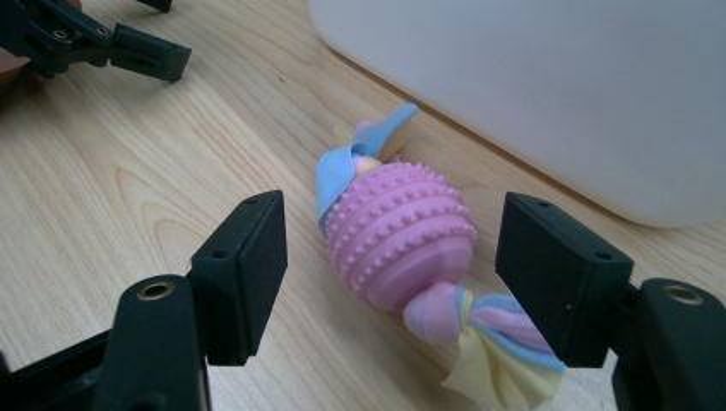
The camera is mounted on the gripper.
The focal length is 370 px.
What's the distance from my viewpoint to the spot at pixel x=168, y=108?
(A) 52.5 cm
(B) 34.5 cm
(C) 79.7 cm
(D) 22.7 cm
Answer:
D
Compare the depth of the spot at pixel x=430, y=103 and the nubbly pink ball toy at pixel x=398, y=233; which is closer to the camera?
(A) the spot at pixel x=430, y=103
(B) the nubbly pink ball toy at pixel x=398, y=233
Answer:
B
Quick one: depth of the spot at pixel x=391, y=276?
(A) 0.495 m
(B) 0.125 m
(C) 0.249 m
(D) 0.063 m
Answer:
B
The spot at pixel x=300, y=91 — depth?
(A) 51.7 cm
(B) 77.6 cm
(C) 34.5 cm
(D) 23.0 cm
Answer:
D
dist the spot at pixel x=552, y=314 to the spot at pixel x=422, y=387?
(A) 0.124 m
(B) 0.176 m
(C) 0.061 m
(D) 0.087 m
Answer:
D
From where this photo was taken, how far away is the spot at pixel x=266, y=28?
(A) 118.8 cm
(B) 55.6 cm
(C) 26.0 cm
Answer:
C
